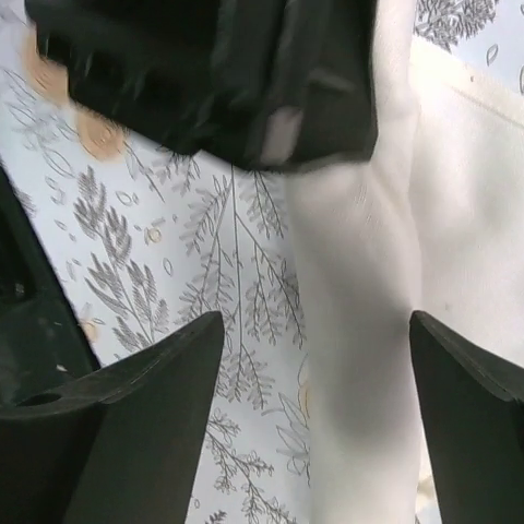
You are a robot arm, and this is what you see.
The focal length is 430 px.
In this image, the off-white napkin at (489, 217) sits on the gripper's right.
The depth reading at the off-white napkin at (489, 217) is 17.4 centimeters.
